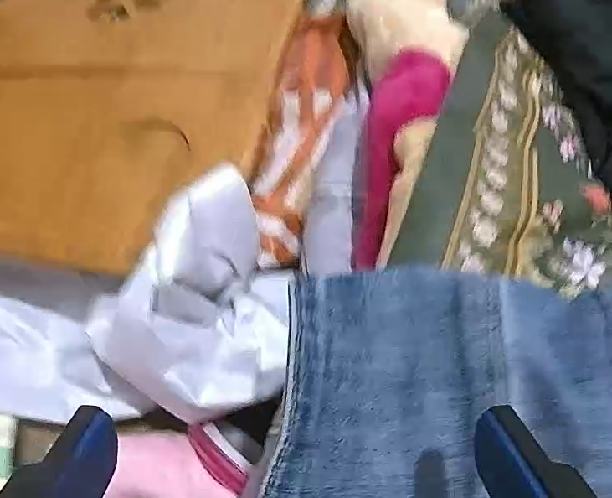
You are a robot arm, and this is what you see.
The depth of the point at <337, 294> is 0.176 metres.
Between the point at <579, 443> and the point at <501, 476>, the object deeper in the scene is the point at <579, 443>.
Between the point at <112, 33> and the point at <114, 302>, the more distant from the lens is the point at <112, 33>.
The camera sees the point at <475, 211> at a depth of 0.216 metres.
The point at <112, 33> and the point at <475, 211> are 0.336 metres apart.
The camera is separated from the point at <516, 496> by 0.083 metres.
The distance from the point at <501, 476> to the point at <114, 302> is 0.261 metres.
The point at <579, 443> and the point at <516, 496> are 0.062 metres apart.
